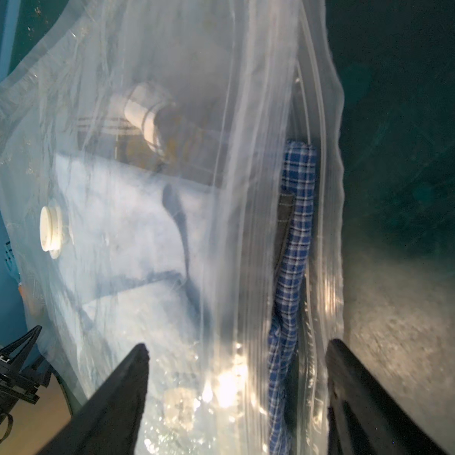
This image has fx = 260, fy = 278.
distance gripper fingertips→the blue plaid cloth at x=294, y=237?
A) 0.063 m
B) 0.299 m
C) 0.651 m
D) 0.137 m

A)

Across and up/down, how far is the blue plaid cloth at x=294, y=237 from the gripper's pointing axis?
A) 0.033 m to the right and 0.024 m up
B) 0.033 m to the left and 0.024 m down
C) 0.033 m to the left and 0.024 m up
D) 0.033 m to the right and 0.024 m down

A)

